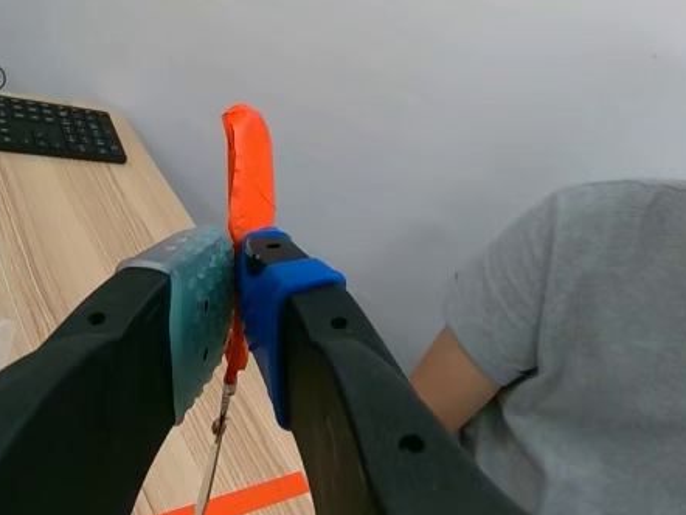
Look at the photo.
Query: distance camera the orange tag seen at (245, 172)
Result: ~13.3 centimetres.
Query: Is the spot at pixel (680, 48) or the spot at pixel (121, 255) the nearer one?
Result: The spot at pixel (121, 255).
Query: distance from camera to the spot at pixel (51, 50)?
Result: ~87.4 centimetres.
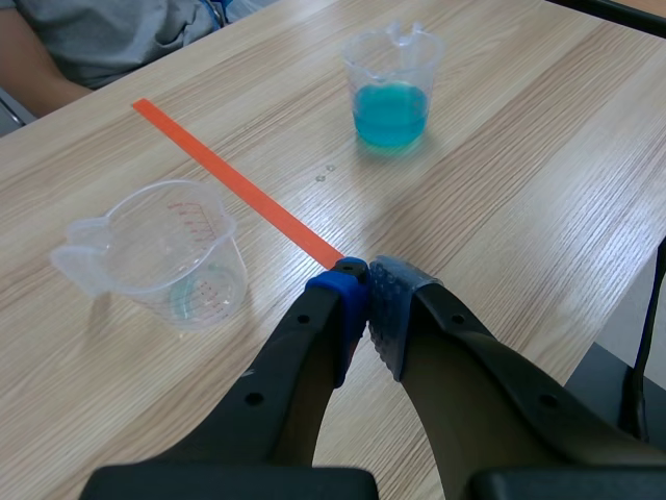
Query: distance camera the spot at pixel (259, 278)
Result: ~35.0 centimetres.
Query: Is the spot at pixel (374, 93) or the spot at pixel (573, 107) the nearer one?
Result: The spot at pixel (374, 93).
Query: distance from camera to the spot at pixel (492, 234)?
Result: ~36.4 centimetres.
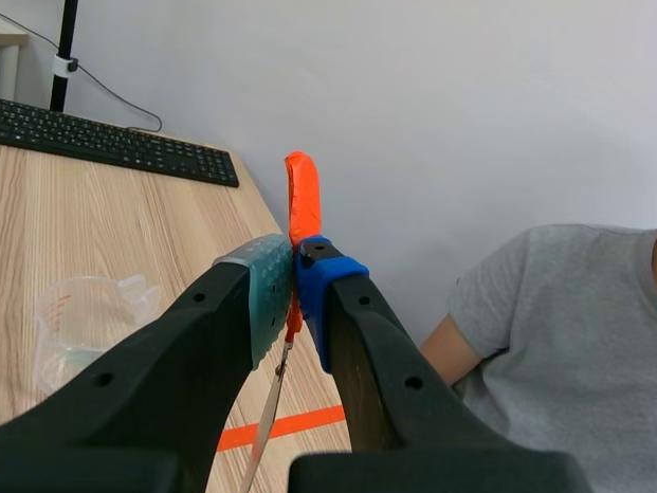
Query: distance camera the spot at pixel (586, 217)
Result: ~85.3 centimetres.
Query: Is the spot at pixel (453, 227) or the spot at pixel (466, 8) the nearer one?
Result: The spot at pixel (466, 8).
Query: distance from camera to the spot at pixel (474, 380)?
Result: ~72.9 centimetres.
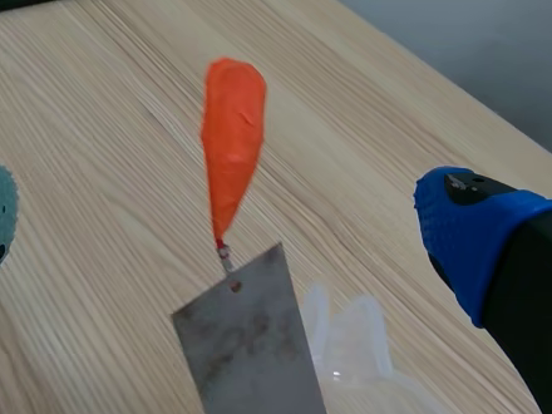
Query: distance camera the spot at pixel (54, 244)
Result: ~27.3 centimetres.
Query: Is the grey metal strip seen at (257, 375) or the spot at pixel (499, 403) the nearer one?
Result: The grey metal strip seen at (257, 375).
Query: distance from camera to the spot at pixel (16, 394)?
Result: ~22.6 centimetres.
